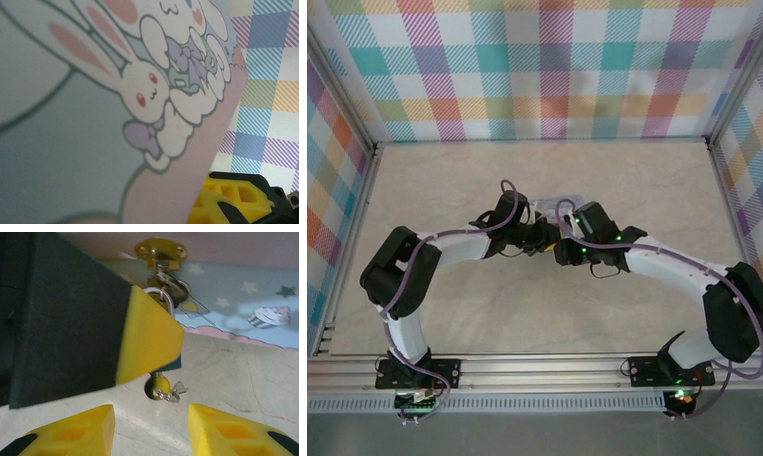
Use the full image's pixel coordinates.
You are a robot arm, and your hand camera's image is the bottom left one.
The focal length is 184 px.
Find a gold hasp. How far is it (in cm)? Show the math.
Pixel: (161, 251)
Endpoints: (135, 253), (187, 254)
Apparent size = √((187 - 135)² + (254 - 253)²) = 52 px
Actual size ≈ 2.2 cm
Depth = focal length · actual size / apparent size = 184 · 2.2 / 52 = 7.8 cm
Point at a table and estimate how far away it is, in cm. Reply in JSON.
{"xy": [243, 372], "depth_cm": 15.9}
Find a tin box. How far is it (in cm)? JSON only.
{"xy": [243, 292], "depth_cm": 8.3}
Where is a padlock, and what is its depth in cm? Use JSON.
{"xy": [174, 364], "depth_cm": 9.0}
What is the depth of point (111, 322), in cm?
5.9
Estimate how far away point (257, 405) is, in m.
0.15
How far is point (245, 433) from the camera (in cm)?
6.6
